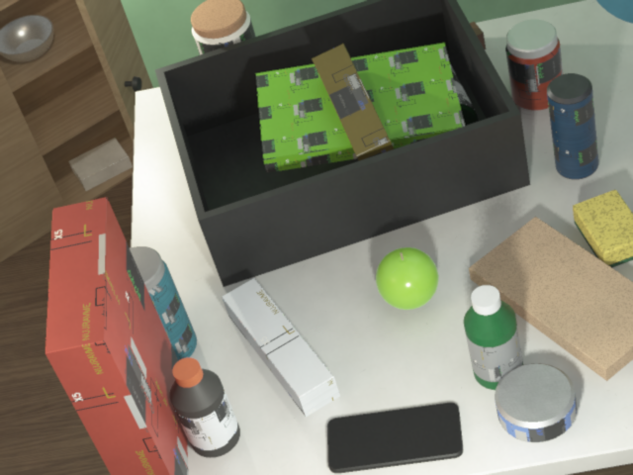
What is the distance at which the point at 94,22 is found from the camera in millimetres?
2514

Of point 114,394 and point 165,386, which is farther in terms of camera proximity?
point 165,386

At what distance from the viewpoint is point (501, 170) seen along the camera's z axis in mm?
1761

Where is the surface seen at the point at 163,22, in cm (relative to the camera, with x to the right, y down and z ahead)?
(-23.0, -32.4, 217.8)

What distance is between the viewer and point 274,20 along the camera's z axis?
218.9 cm

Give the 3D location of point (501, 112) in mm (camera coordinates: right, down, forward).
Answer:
(226, -152, 1762)

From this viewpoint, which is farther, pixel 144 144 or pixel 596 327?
pixel 144 144

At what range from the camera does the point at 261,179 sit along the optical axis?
1.891m

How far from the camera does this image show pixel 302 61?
1.941 metres

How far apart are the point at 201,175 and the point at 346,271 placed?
28.0cm

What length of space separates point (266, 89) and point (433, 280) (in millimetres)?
358

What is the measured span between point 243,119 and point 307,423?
528mm

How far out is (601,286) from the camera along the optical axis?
1.631 m

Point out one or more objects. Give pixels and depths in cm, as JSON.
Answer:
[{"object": "book", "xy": [393, 90], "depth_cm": 180.5}, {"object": "jar", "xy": [532, 62], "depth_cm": 181.4}]

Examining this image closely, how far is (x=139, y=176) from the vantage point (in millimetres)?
1947

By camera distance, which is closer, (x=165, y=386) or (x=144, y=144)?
(x=165, y=386)

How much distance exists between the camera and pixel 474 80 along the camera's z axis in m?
1.879

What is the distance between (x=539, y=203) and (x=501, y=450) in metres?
0.362
